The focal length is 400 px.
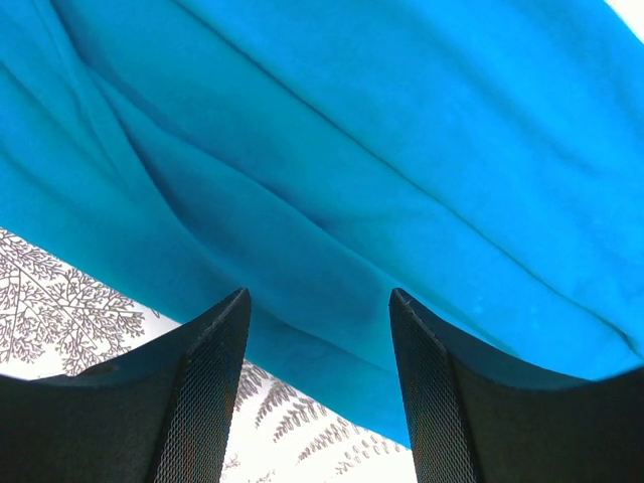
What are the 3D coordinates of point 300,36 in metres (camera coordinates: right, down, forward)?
(-0.008, -0.078, 0.146)

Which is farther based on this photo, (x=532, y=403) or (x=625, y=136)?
(x=625, y=136)

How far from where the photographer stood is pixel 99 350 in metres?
0.16

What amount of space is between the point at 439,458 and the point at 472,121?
0.13 m

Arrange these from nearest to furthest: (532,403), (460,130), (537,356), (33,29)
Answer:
1. (532,403)
2. (33,29)
3. (460,130)
4. (537,356)

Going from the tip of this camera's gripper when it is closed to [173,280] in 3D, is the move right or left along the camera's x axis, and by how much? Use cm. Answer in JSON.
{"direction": "left", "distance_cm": 5.7}

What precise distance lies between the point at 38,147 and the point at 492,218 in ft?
0.59

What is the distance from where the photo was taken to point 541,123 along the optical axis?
17.2 centimetres

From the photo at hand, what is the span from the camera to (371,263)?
0.17 metres

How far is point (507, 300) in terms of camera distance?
0.628 ft

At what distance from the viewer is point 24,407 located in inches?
1.68

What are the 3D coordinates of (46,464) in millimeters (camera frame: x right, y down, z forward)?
(-33, 26, 46)

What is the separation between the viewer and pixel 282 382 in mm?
181

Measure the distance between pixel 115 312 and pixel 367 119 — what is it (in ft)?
0.42

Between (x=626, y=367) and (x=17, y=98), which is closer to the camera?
(x=17, y=98)

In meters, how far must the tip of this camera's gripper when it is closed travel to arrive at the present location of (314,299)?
0.02

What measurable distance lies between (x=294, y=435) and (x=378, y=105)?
154 millimetres

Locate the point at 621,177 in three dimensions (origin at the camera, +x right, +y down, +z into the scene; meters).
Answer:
(0.144, -0.033, 0.188)

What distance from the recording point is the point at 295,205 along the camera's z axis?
16.0 cm

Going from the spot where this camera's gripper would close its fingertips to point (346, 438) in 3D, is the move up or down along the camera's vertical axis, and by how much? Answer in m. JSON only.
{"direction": "down", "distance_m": 0.076}

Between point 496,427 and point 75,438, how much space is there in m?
0.06

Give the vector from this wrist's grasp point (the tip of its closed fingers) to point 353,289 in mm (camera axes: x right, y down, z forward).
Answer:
(15, 0, 24)

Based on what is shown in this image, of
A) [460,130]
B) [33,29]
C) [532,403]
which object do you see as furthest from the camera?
[460,130]

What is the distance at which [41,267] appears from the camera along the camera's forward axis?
0.15 m

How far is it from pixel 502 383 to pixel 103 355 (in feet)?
0.52

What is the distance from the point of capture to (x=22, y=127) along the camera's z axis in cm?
13.3

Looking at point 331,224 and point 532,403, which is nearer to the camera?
point 532,403
